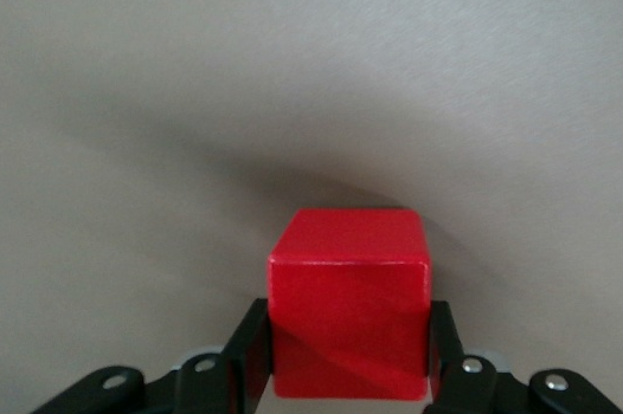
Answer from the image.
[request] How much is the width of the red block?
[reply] ~0.050 m.
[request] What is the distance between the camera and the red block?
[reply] ~0.141 m.
